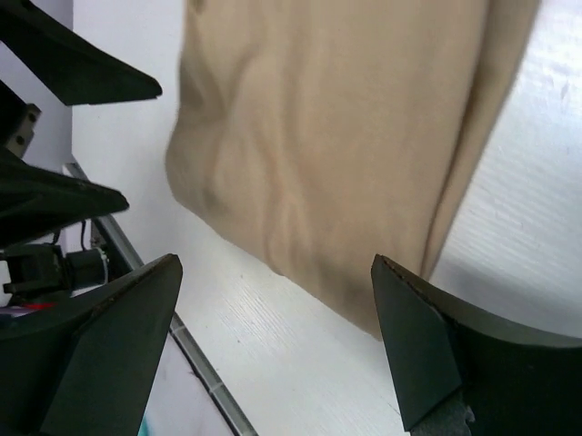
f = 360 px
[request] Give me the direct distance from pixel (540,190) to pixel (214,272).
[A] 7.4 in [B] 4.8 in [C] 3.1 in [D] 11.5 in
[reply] D
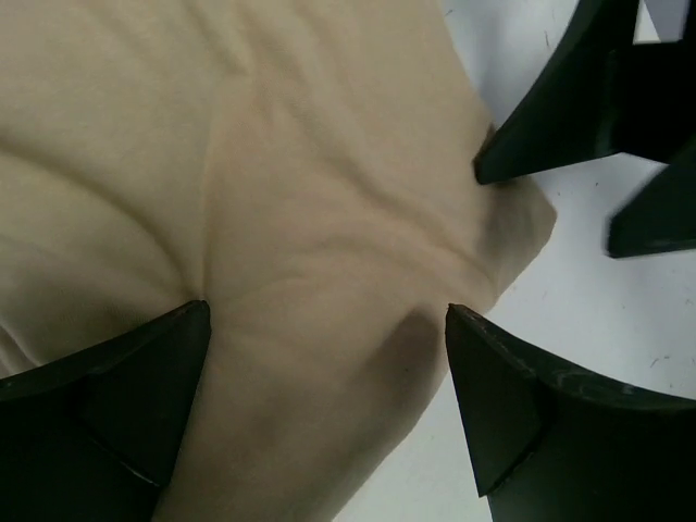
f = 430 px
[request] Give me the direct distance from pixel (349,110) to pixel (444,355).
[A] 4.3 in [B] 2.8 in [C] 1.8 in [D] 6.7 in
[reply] A
